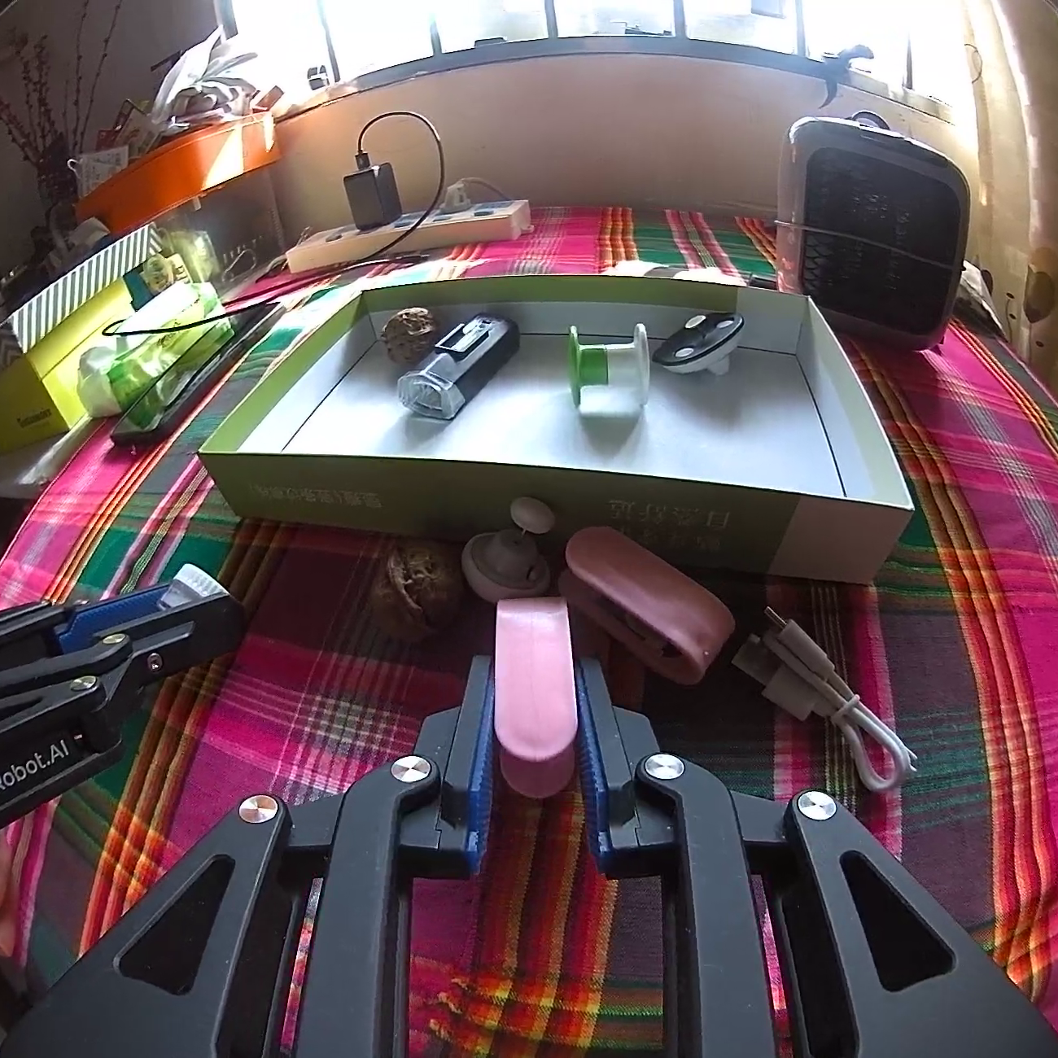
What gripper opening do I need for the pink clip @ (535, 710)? It's about 1.7 cm across.
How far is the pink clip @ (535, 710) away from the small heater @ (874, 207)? I get 28.8 cm.
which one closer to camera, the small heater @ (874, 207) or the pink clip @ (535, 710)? the pink clip
